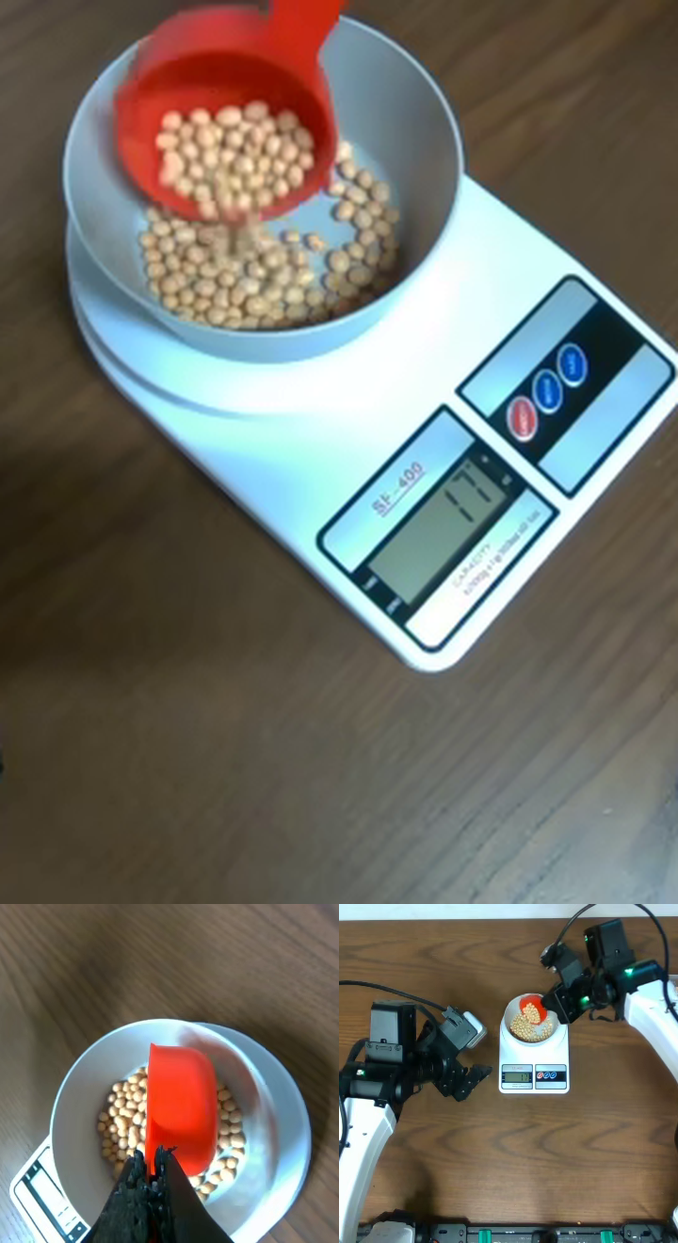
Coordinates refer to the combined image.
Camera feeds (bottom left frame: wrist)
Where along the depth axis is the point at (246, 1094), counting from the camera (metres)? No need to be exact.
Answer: Somewhere near 0.17 m.
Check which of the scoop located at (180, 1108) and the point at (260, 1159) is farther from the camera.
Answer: The point at (260, 1159) is farther.
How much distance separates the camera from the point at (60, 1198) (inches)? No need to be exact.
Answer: Estimated at 9 in.
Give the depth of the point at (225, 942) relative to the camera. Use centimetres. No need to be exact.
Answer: I'd say 26 cm.
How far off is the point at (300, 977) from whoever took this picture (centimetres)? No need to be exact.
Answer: The camera is 24 cm from the point at (300, 977).
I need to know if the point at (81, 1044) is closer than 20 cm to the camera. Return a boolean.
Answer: False
